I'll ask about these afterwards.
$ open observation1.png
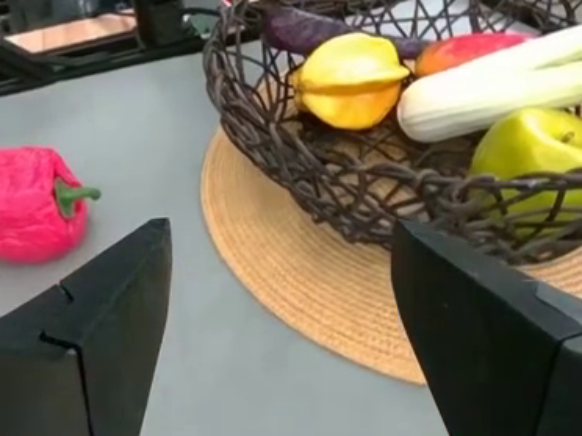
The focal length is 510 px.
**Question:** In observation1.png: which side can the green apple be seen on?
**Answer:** right

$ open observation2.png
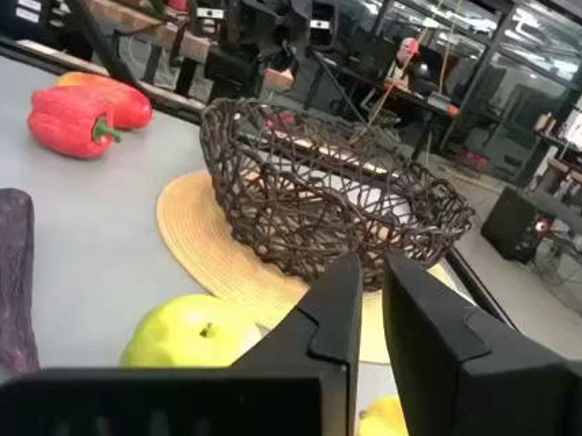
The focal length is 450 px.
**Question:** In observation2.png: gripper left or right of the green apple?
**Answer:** right

